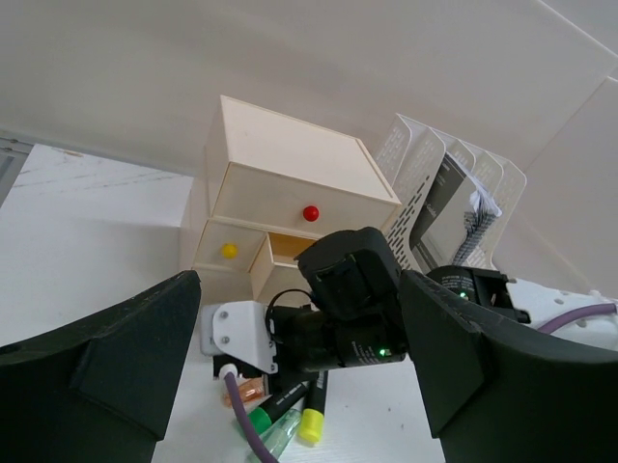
How far does the hand need to go straight ahead to be even with the drawer at pixel <243, 241>? Use centimeters. 20.6
Please report the left/right offset of the drawer at pixel <243, 241> from the gripper. Use centimeters. Positive means left. +7.7
